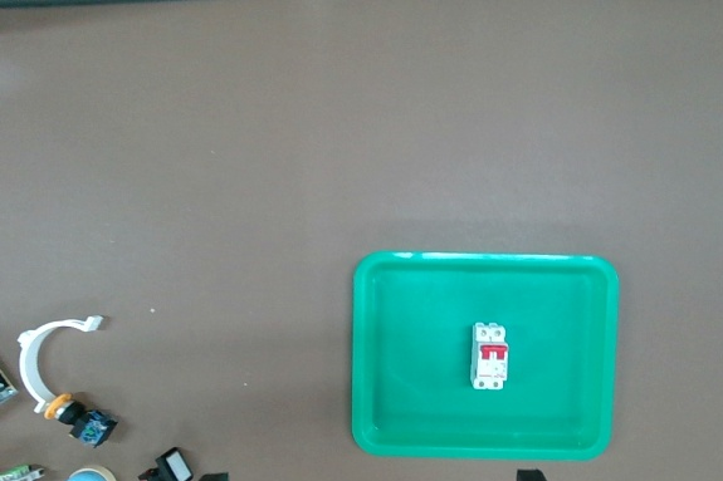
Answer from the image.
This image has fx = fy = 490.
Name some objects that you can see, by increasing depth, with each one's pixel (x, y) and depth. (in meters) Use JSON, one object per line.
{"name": "white circuit breaker", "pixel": [489, 351], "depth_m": 0.577}
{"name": "white curved plastic part", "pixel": [30, 342], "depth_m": 0.641}
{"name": "green plastic tray", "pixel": [413, 394], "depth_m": 0.650}

